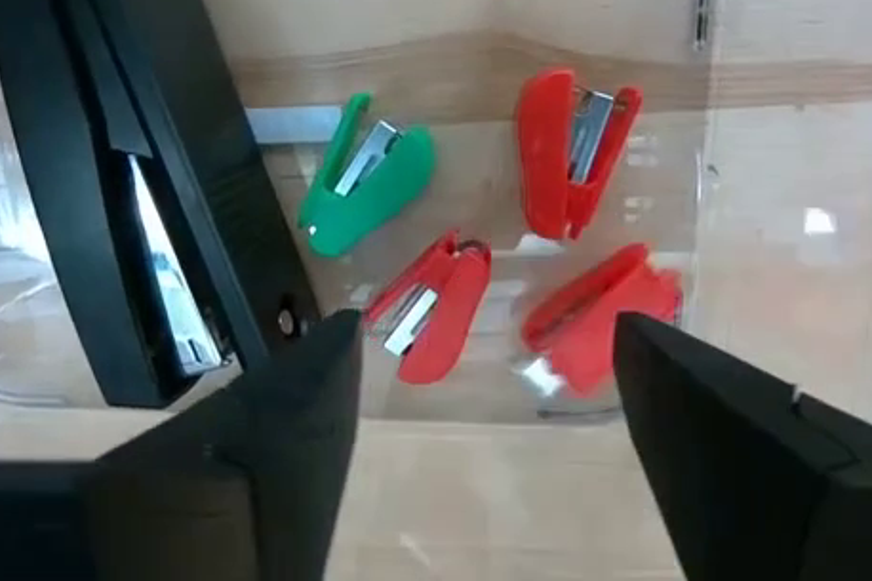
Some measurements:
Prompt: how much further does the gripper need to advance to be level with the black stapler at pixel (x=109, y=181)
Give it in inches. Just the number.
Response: 1.7

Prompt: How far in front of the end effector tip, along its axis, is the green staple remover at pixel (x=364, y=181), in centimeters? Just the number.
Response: 4.9

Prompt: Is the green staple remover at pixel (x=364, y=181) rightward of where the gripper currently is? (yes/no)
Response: No.

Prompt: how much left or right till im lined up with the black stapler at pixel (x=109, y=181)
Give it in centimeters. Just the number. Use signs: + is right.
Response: -8.6

